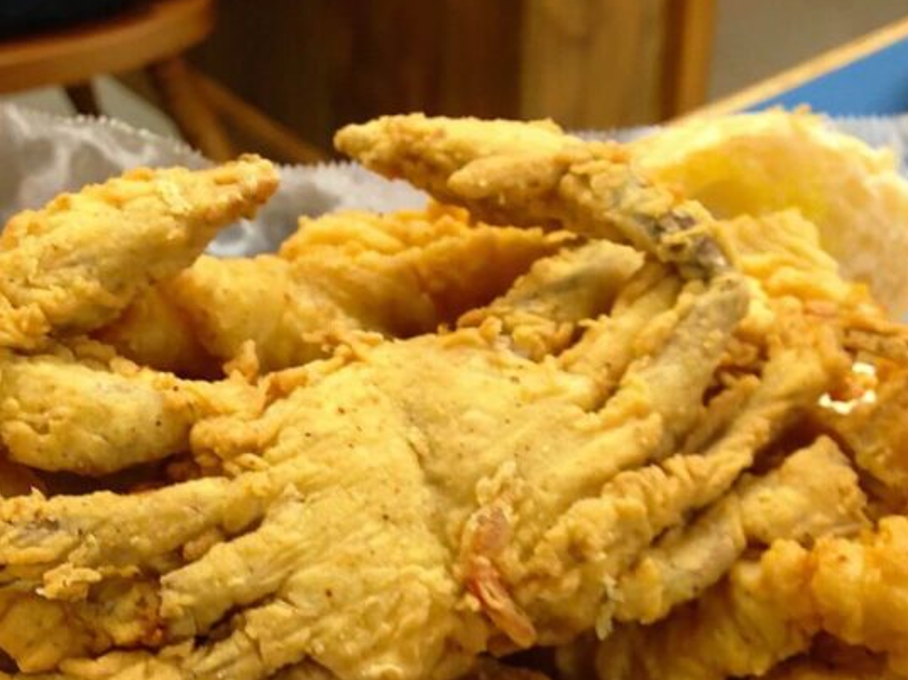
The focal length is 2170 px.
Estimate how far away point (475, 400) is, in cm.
35.3
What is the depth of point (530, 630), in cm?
34.1
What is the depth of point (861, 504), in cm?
36.2
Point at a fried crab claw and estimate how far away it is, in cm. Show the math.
Position in the image: (536, 181)
Endpoints: (344, 127), (719, 246)
Apparent size = √((719 - 344)² + (246 - 127)²) = 393 px
Actual size ≈ 6.7 cm
Depth = focal length · actual size / apparent size = 2170 · 6.7 / 393 = 37.0 cm
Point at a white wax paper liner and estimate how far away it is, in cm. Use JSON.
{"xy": [87, 153], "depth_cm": 46.3}
